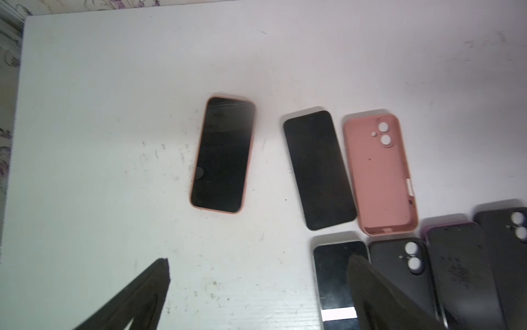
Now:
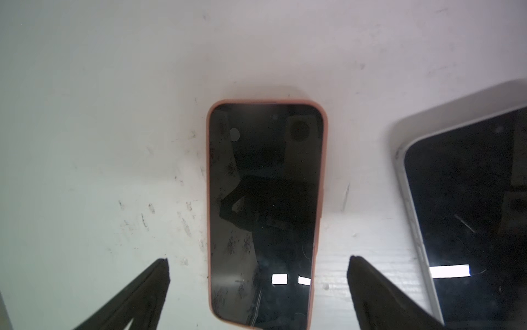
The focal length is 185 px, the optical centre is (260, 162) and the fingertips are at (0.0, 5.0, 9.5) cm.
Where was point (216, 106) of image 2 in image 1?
[212, 98]
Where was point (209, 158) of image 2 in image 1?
[204, 123]
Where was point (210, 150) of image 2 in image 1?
[205, 116]
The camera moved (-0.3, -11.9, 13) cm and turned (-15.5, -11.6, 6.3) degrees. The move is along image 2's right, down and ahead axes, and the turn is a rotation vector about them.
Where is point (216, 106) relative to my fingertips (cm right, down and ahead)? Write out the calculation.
Same point in image 1: (212, 98)
Lens distortion: small, but non-square pixels can throw off triangulation
Estimated depth ≈ 11.4 cm
Right of the camera ≈ -2.7 cm
Down from the camera ≈ -3.2 cm
Offset = (right, down, depth) − fingertips = (-2.7, -3.2, 11.4) − (0.0, 5.0, 9.5) = (-2.7, -8.2, 1.9) cm
Would the fingertips close on that exact spot? no
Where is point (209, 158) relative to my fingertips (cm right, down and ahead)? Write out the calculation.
Same point in image 1: (204, 123)
Lens distortion: small
Without the rotation = (204, 123) rotated by (15.5, 11.6, -6.3) degrees = (233, 74)
Shift in y = 74 − 158 = -84 px
Pixels from centre = 74 − 162 = -88 px
Depth = (focal length × move down − pixels from centre × move ahead) ÷ shift = (185 × (-11.9) − (-88) × 13) ÷ (-84) = (-2201.5 − (-1144)) ÷ (-84) = -1057.5 ÷ (-84) = 12.6 cm
Right of the camera = (x − centre x) × depth ÷ focal length = (209 − 260) × 12.6 ÷ 185 = -3.5 cm
Down from the camera = (y − centre y) × depth ÷ focal length = (158 − 162) × 12.6 ÷ 185 = -0.3 cm
Offset = (right, down, depth) − fingertips = (-3.5, -0.3, 12.6) − (0.0, 5.0, 9.5) = (-3.5, -5.3, 3.1) cm
Would the fingertips close on that exact spot? no
